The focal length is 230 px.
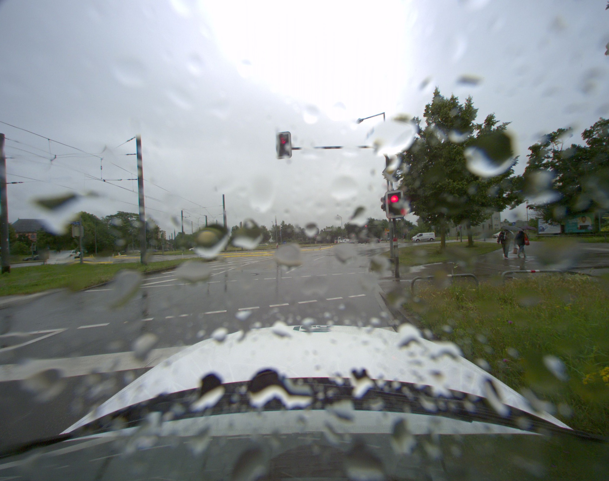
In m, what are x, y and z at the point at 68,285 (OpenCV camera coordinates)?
(-8.39, 1.60, 7.98)

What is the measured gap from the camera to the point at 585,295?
411cm

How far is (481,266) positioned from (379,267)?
13.5 ft

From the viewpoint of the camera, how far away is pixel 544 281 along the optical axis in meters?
4.75

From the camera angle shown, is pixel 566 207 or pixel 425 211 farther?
pixel 566 207

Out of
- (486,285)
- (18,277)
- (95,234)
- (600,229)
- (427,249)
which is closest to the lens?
(486,285)

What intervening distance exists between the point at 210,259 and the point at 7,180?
1303 cm

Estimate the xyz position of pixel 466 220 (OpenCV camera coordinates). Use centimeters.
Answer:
(1654, -194, 2398)

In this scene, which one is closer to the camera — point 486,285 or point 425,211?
point 486,285

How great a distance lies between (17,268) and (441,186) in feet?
101

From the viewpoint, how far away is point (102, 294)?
8455mm

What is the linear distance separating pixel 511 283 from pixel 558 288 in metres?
0.78

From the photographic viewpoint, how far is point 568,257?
1085 centimetres

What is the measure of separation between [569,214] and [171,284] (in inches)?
1925

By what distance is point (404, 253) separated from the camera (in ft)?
60.2

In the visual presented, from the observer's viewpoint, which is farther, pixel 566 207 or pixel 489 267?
pixel 566 207

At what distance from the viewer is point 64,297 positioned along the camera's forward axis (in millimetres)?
6891

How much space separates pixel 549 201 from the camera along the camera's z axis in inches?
1497

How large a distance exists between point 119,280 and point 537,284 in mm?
13007

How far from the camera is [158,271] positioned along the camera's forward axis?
1135 cm

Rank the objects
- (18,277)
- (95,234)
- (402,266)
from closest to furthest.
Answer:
(402,266), (18,277), (95,234)

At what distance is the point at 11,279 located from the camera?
38.1 feet

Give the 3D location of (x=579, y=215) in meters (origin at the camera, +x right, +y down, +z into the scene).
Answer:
(38.60, -3.25, 32.51)
